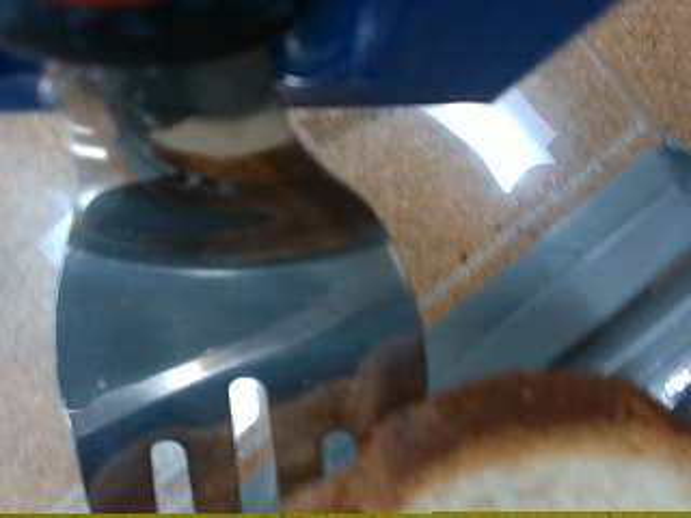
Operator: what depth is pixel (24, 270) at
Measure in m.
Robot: 0.207 m
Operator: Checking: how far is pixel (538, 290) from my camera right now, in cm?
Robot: 15.3 cm
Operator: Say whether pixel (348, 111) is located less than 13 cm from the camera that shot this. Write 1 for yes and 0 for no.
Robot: 0
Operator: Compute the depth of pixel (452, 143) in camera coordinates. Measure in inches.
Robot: 8.6 in
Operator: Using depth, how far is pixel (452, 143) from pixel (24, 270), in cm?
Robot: 14.1 cm
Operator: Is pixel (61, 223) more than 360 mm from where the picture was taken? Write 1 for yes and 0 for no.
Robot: 0
